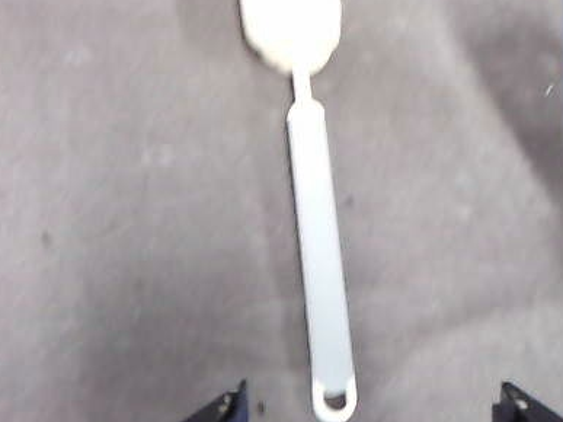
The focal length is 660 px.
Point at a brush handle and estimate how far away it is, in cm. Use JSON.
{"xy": [319, 232], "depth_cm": 31.5}
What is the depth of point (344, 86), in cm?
38.4
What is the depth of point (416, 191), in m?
0.36
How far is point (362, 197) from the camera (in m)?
0.35
